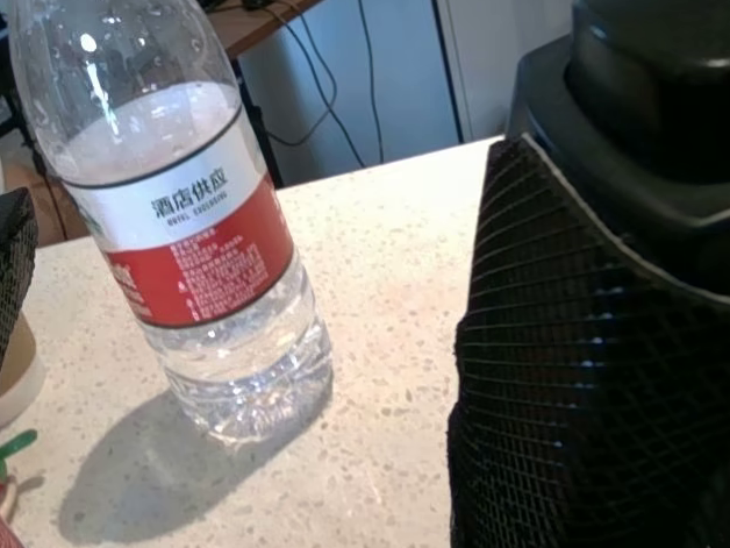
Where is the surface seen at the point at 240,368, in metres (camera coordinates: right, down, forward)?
(-0.045, 0.033, 0.263)

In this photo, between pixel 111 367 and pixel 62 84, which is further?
pixel 111 367

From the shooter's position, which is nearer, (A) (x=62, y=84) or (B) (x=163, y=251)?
(A) (x=62, y=84)

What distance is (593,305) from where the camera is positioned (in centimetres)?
6.0

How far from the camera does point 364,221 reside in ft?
1.282

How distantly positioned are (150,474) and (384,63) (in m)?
1.436

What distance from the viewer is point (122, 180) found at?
0.213 metres

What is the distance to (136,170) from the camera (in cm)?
21.3

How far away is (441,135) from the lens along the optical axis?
67.70 inches

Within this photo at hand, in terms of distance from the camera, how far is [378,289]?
34.4 centimetres

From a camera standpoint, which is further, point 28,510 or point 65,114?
point 28,510

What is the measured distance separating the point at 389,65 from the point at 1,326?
1.582 metres

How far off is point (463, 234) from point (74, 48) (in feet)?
0.686

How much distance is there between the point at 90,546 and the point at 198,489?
43mm

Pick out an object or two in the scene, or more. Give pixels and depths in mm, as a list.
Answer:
- bottle (162, 151): 213 mm

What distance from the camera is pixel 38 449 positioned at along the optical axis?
0.994 ft

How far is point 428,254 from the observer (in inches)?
14.00

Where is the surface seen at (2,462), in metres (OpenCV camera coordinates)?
(-0.142, 0.074, 0.278)
